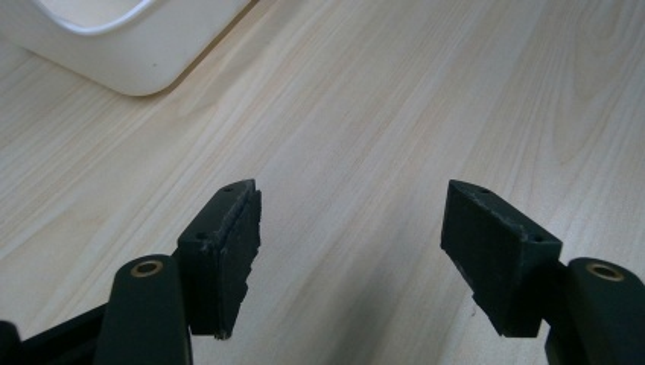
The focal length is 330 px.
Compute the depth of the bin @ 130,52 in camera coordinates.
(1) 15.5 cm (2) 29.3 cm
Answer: (1)
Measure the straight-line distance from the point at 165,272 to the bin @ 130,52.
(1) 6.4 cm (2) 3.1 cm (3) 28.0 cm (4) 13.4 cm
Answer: (4)
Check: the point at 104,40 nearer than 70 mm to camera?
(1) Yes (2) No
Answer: (2)
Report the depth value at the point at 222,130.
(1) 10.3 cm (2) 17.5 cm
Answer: (2)
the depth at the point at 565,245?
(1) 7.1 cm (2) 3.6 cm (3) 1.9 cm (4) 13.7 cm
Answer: (4)
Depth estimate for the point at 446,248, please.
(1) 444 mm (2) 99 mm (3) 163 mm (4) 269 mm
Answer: (2)
